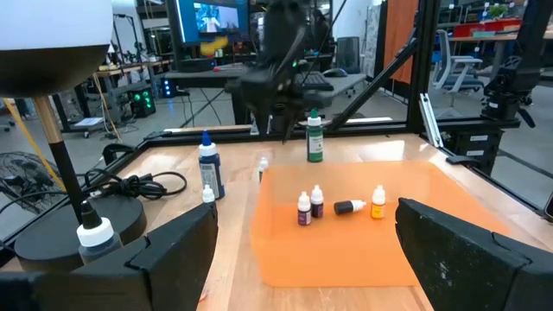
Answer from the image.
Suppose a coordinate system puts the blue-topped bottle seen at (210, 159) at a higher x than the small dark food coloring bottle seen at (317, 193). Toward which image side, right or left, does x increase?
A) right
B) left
B) left

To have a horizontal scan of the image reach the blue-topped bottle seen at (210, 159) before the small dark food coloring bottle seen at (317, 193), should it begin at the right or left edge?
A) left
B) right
A) left

